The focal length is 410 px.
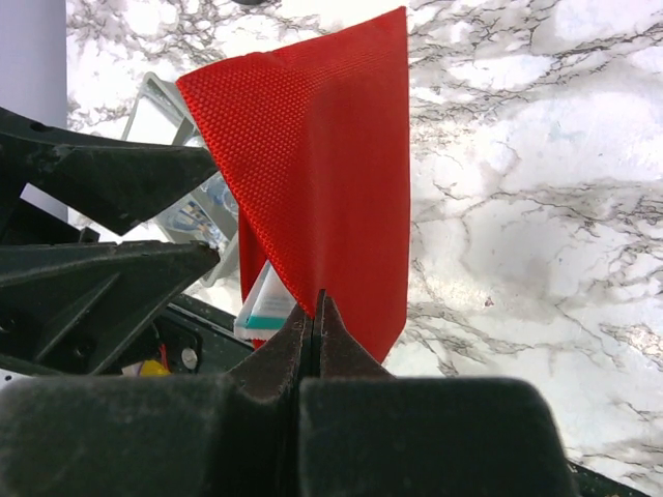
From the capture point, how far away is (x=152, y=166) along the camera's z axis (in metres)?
0.198

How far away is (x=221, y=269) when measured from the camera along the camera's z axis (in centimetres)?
46.0

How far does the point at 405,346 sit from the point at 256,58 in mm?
324

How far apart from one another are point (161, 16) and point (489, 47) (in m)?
0.414

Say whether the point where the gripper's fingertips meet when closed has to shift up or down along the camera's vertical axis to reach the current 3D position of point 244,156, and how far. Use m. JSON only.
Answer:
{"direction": "up", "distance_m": 0.043}

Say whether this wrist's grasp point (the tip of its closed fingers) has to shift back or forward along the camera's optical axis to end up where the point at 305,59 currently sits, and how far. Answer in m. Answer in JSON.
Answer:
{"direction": "back", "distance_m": 0.024}

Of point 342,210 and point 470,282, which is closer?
point 342,210

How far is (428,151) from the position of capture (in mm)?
351

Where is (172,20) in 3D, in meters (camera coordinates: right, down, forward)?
(-0.200, -0.285, 0.497)

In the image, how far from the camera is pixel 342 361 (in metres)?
0.085

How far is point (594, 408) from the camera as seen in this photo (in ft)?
1.011

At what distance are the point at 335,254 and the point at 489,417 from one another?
0.117 metres

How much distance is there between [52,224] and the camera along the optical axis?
0.214 meters

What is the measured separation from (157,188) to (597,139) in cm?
29.2

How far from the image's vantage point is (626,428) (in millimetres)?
299

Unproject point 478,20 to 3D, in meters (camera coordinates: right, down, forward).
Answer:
(0.113, -0.182, 0.317)

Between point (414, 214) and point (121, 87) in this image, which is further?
point (121, 87)

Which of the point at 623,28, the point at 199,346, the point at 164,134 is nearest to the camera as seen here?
the point at 623,28

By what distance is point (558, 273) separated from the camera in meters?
0.310

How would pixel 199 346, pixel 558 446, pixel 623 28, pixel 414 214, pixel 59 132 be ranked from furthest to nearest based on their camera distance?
pixel 199 346 > pixel 414 214 > pixel 623 28 > pixel 59 132 > pixel 558 446

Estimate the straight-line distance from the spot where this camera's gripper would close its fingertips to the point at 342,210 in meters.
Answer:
0.036

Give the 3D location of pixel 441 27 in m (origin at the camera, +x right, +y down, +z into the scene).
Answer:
(0.089, -0.184, 0.332)

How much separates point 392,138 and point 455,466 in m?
0.160

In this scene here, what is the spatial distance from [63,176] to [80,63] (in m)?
0.555

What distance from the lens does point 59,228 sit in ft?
0.717

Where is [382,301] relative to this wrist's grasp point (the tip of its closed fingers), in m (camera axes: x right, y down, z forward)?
(0.029, 0.005, 0.047)
